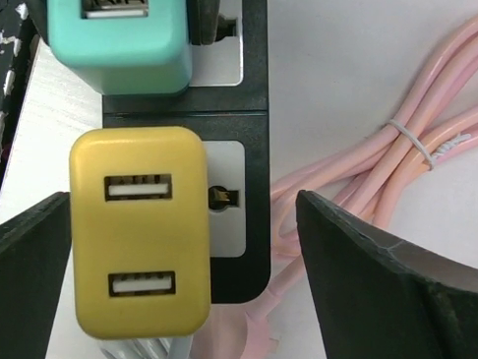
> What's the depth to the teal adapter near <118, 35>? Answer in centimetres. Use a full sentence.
The teal adapter near <118, 35> sits 7.7 centimetres from the camera.
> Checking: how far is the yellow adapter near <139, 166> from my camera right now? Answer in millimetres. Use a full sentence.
Looking through the camera, the yellow adapter near <139, 166> is about 83 millimetres away.
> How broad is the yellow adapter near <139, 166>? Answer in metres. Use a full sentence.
The span of the yellow adapter near <139, 166> from edge to edge is 0.027 metres.
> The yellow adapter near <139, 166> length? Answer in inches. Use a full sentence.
A ruler laid along the yellow adapter near <139, 166> would read about 1.6 inches.
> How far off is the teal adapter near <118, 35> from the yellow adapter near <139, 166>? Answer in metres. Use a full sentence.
The vector from the yellow adapter near <139, 166> to the teal adapter near <118, 35> has a length of 0.025 metres.
